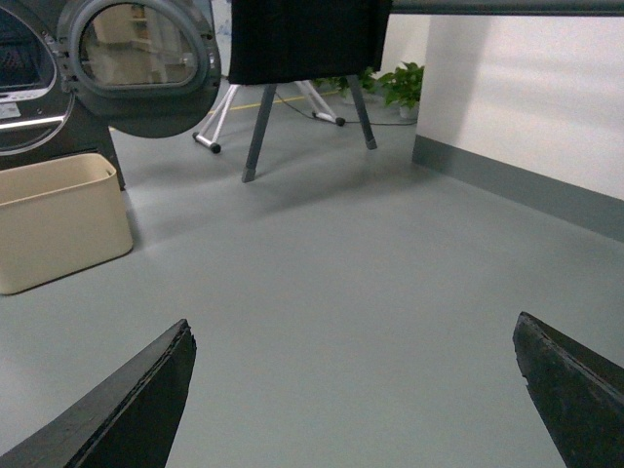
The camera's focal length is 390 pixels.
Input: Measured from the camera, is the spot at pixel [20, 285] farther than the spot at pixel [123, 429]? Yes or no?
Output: yes
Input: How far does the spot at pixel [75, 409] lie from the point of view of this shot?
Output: approx. 6.7 centimeters
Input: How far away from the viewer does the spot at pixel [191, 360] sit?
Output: approx. 10.0 centimeters
